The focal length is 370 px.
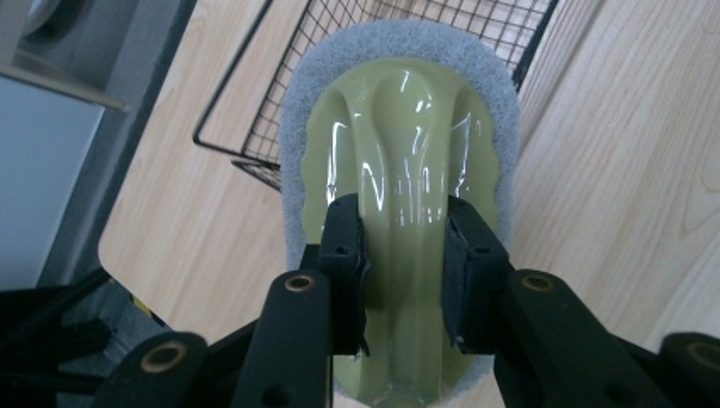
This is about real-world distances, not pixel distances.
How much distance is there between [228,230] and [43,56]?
1.69 metres

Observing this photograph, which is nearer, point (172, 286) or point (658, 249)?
point (658, 249)

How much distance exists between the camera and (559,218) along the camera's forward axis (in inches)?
9.89

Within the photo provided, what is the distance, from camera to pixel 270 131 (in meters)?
0.34

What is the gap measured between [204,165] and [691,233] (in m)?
0.39

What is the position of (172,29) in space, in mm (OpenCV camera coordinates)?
(-612, -571, 1200)

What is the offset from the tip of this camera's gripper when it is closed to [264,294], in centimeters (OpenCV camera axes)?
(-9.6, 7.6, 22.0)

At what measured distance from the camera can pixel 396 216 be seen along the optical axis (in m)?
0.09

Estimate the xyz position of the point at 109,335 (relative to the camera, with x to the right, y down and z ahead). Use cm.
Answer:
(-84.7, 45.1, 124.1)

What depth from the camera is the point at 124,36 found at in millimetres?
1284

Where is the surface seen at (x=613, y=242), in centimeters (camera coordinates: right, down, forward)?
(16.7, 2.6, 23.9)

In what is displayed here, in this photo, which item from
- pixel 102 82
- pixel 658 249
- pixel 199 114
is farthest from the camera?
pixel 102 82

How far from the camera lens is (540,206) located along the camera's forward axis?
0.839 ft

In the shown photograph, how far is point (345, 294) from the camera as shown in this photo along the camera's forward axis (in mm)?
77

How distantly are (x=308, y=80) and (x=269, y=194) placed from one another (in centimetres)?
22.6

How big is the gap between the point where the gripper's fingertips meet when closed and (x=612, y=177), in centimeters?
20.5

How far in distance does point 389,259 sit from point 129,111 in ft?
4.73

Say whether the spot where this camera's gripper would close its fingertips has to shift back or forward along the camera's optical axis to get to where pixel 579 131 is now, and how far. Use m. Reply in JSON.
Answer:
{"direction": "forward", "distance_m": 0.137}

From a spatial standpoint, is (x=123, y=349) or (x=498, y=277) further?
(x=123, y=349)

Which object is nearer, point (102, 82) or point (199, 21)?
point (199, 21)

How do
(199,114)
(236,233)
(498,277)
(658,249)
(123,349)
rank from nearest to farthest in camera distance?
(498,277) < (658,249) < (236,233) < (199,114) < (123,349)

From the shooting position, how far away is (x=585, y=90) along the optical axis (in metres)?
0.25

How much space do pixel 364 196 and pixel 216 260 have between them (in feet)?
1.00

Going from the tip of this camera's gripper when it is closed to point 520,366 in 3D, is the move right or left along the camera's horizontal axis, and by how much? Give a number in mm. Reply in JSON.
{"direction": "right", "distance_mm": 19}

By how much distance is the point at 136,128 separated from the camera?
1.23 meters

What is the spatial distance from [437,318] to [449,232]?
0.02 meters

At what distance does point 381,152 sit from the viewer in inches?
3.49
